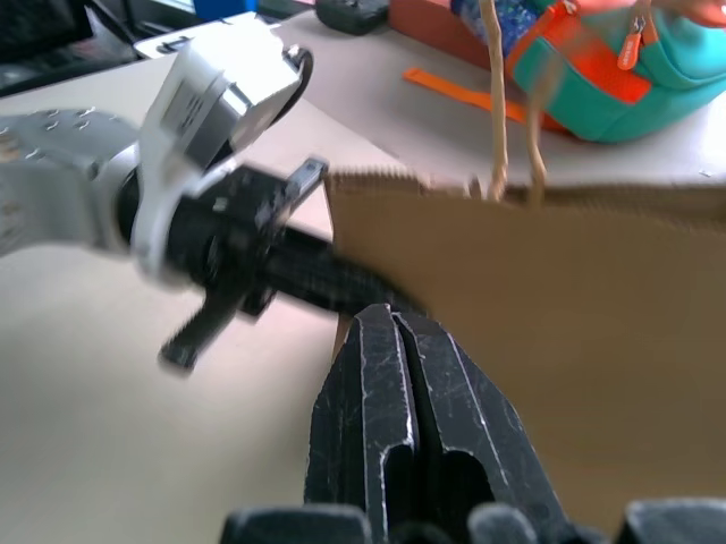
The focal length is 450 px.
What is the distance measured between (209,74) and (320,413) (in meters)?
0.124

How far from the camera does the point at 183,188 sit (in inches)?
7.12

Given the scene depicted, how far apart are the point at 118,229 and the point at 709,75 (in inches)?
20.45

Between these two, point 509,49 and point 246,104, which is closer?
point 246,104

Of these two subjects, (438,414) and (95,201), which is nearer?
(438,414)

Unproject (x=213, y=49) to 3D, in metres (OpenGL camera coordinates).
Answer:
(-0.047, 0.074, -0.145)

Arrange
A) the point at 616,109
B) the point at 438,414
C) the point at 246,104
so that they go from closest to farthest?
the point at 438,414
the point at 246,104
the point at 616,109

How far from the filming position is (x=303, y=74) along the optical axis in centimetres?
19.3

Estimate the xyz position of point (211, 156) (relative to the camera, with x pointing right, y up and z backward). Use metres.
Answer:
(-0.053, 0.043, -0.163)

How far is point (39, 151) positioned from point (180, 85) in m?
0.091

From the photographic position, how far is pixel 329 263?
0.186 meters

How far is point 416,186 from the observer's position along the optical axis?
16.3 cm

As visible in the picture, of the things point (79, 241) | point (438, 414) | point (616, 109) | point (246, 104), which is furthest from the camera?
point (616, 109)

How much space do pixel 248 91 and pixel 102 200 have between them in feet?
0.310

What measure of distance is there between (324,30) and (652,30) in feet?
1.357

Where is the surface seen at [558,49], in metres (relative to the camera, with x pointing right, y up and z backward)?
(0.177, 0.198, -0.385)

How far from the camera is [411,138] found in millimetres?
428

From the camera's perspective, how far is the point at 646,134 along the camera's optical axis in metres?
0.437

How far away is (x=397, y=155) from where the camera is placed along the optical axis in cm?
40.9

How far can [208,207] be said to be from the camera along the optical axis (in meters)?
0.183

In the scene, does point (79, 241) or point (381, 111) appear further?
point (381, 111)

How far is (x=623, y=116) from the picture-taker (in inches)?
15.93

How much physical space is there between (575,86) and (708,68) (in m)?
0.133
